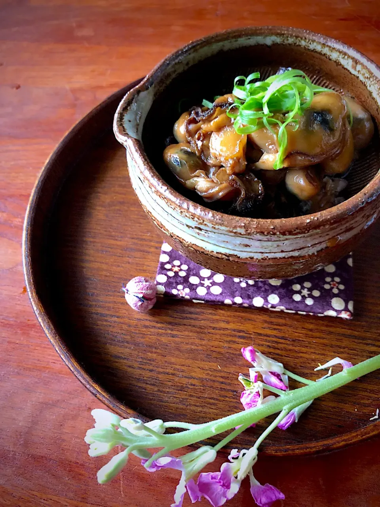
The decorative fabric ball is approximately 0.6 in in width.
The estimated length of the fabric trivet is 3.7 in.
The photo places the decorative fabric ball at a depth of 11.4 in.
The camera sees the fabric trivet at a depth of 11.7 in.
